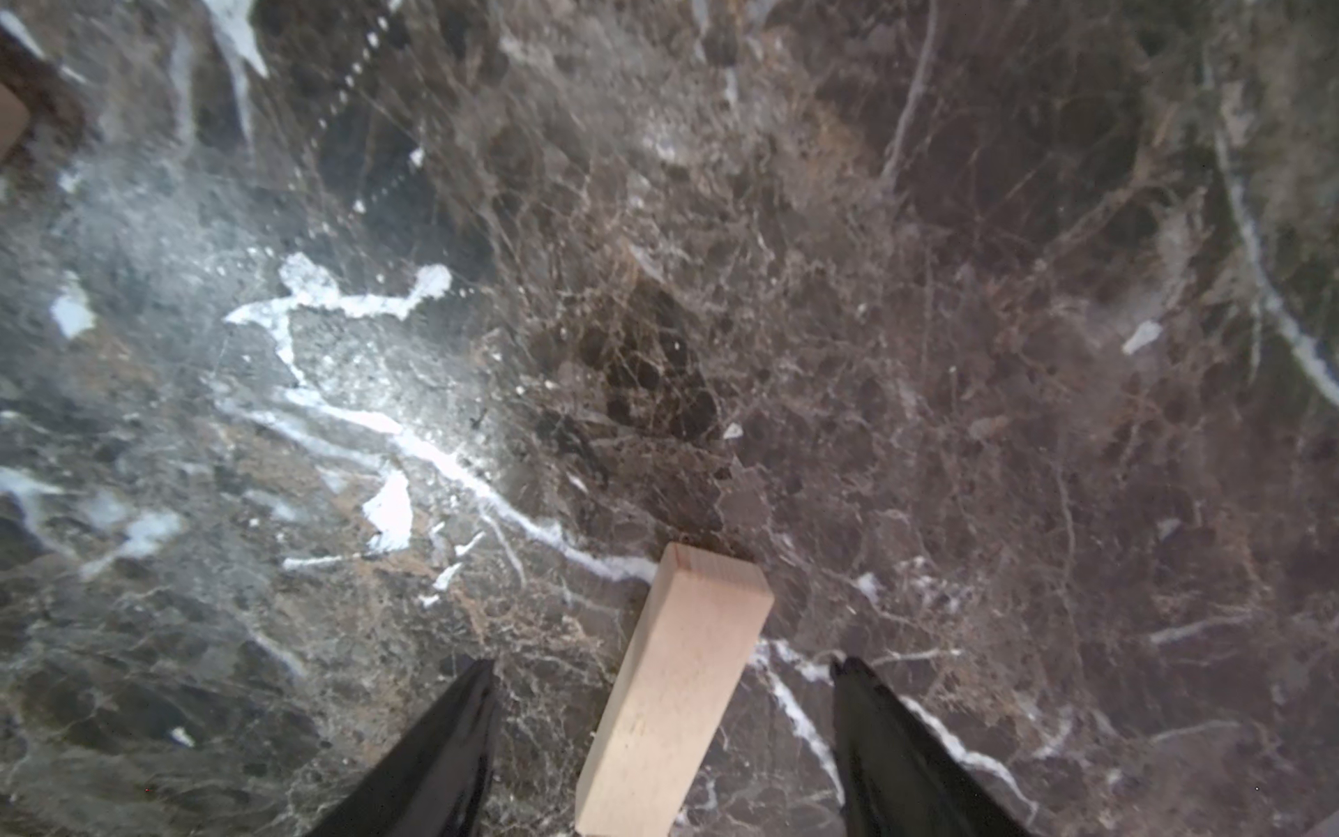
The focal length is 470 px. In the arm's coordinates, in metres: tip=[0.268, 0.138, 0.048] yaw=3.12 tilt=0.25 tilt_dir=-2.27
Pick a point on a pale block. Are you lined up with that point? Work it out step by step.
Pale block: pixel (708, 602)
Spot straight below the gripper: (648, 589)
Error right in the image ≈ 0.015 m
Error up in the image ≈ -0.001 m
Image right, in the arm's axes = (cos(yaw), sin(yaw)) = (cos(3.12), sin(3.12)) = (-1.000, 0.022)
Image up, in the arm's axes = (-sin(yaw), cos(yaw)) = (-0.022, -1.000)
Move = error right × image right + error up × image up = 0.015 × (-1.000, 0.022) + (-0.001) × (-0.022, -1.000) = (-0.015, 0.001) m
New position = tip + move = (0.268, 0.138) + (-0.015, 0.001) = (0.253, 0.139) m
Distance to move = √((-0.015)² + 0.001²) = 0.015 m
Lined up (within 0.02 m)? 0.015 < 0.02, so yes
